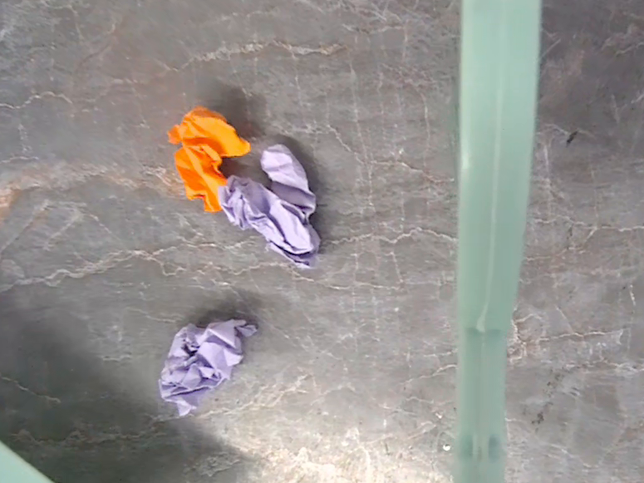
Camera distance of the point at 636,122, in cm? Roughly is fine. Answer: 21 centimetres or so.
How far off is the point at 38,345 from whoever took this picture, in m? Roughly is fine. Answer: Estimated at 0.29 metres.
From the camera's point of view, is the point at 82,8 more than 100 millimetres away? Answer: yes
